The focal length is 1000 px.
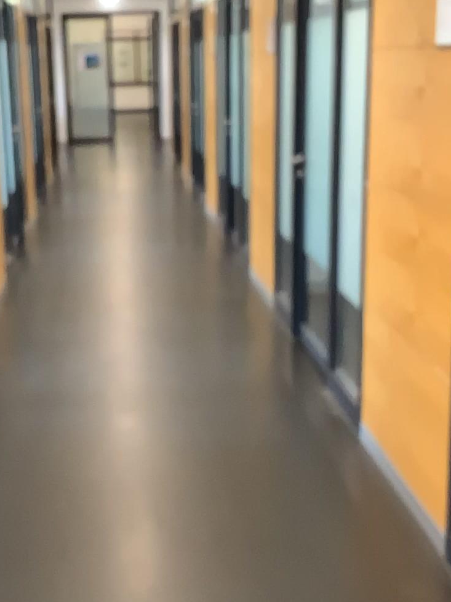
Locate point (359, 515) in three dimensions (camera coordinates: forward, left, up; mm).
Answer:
(3543, -463, -746)

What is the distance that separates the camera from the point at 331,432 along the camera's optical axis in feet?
14.1

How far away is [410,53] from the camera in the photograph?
11.1 ft

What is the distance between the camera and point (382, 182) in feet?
12.5

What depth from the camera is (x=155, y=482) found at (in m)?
3.77

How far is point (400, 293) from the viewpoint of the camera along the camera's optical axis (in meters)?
3.60

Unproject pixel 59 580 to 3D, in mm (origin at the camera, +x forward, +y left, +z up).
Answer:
(3077, 515, -865)

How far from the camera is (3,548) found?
3273mm

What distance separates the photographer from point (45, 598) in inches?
117

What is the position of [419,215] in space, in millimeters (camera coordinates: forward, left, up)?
(3310, -626, 279)

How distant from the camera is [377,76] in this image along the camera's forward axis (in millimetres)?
3815

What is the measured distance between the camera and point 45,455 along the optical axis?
4034mm
